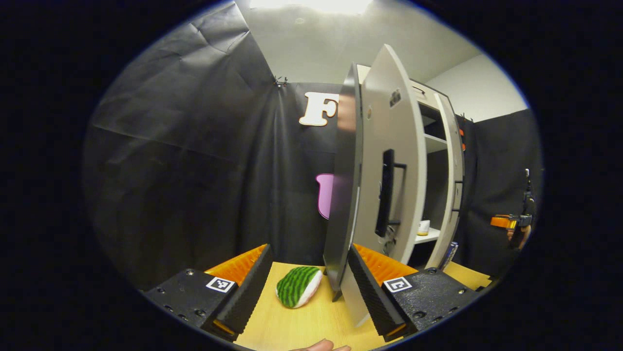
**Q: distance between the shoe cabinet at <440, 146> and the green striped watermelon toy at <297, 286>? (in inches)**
approximately 33.6 inches

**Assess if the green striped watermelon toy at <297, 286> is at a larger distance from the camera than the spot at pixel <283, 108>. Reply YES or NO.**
NO

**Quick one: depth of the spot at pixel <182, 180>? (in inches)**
approximately 11.6 inches

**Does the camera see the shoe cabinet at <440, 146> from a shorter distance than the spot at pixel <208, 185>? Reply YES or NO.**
NO

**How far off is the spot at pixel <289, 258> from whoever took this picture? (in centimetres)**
approximately 82.2 centimetres

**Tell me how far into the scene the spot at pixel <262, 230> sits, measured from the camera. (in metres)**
approximately 0.777 metres

